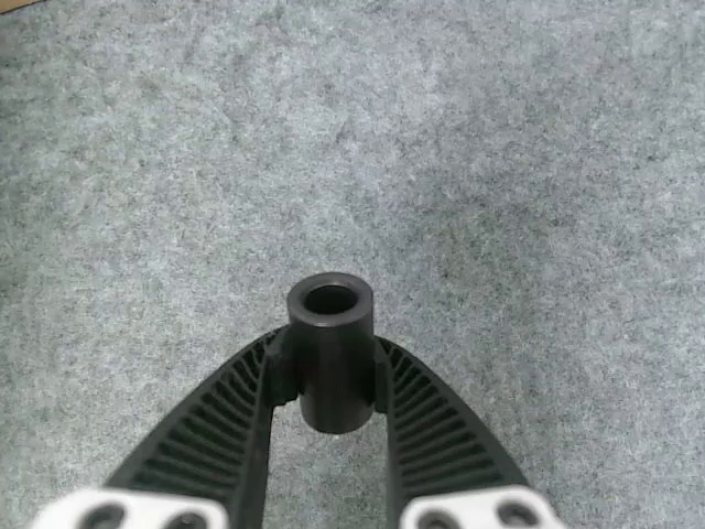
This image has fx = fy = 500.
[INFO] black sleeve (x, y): (331, 348)
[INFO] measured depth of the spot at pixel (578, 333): 22.7 cm.
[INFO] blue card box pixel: Not in view.
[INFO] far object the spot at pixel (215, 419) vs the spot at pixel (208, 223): The spot at pixel (208, 223).
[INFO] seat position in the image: Not found.
